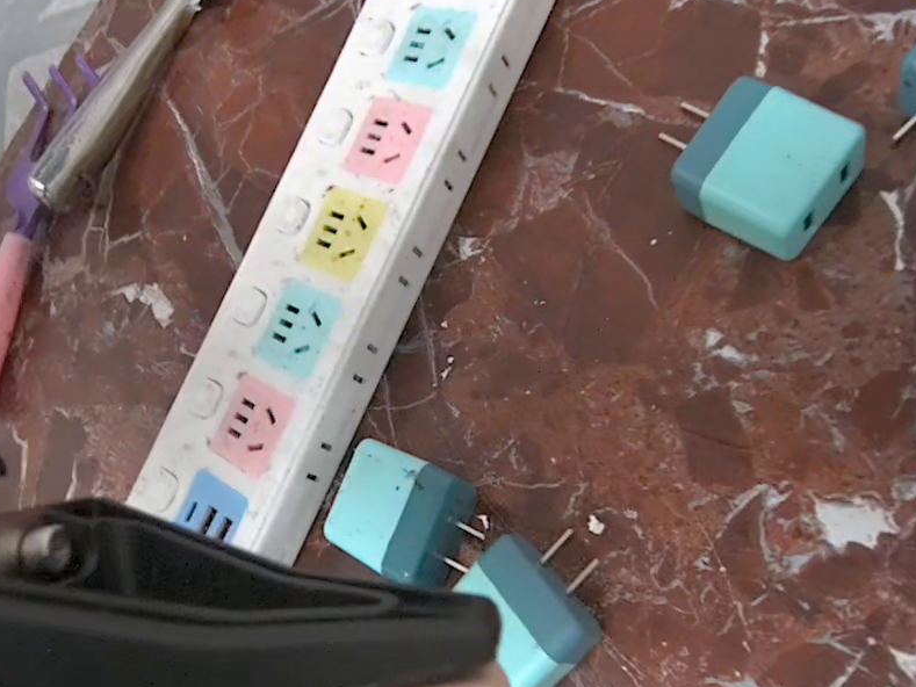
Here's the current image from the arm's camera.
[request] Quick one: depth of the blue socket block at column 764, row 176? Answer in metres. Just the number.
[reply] 0.253
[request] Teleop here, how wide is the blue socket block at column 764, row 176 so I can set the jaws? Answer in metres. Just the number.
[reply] 0.049
